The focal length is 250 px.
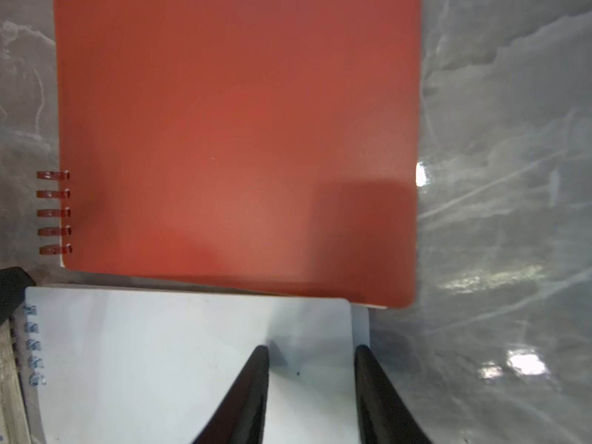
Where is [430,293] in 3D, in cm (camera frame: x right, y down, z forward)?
(5.2, 2.5, 9.2)

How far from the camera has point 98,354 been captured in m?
0.146

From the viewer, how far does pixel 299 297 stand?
0.348 feet

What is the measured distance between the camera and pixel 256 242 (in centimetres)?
11.6

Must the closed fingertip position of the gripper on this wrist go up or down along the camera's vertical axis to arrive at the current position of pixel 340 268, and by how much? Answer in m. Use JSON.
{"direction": "up", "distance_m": 0.031}

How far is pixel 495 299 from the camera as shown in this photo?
85mm

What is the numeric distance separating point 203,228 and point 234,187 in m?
0.025

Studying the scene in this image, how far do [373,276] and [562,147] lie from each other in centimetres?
7.5

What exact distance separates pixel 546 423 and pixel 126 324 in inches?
7.28

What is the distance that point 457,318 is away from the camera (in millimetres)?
90

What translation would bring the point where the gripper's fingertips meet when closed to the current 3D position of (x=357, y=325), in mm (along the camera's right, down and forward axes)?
(19, -9, 7)

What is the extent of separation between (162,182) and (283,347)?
9.5cm

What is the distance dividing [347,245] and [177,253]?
0.282 ft

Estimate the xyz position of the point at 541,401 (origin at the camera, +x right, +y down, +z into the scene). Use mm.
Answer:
(86, 59, 82)

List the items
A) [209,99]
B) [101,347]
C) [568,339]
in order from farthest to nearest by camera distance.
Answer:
[101,347]
[209,99]
[568,339]

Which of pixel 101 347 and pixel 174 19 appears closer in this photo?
pixel 174 19

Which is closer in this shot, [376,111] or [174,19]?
[376,111]

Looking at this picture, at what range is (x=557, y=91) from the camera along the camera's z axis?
0.074 metres

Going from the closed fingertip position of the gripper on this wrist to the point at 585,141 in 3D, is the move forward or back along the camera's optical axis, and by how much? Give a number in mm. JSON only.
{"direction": "back", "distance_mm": 23}

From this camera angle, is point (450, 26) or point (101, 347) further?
point (101, 347)

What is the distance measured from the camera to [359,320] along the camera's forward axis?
0.335 feet

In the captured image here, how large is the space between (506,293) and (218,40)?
0.151m

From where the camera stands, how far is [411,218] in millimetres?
93

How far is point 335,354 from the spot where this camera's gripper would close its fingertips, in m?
0.010

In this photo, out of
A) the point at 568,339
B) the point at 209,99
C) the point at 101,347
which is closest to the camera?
the point at 568,339

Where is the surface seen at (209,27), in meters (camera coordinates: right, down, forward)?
(-0.039, -0.083, 0.115)

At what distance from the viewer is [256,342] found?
114mm
